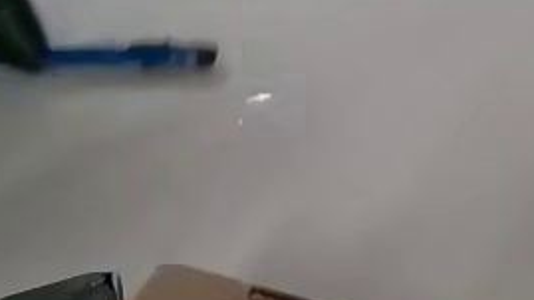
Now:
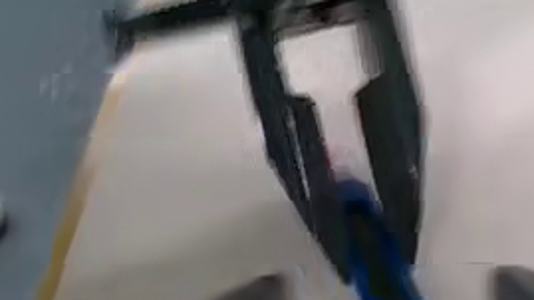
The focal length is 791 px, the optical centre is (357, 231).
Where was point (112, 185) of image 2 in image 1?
out of view
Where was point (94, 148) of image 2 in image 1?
out of view
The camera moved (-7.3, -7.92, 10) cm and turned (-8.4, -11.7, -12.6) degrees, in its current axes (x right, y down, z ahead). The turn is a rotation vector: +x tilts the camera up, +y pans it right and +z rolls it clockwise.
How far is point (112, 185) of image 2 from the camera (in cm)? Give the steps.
In image 1: out of view, so can't triangulate
Depth ≈ 25.0 cm
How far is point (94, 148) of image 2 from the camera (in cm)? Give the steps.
In image 1: out of view, so can't triangulate
Depth ≈ 26.2 cm
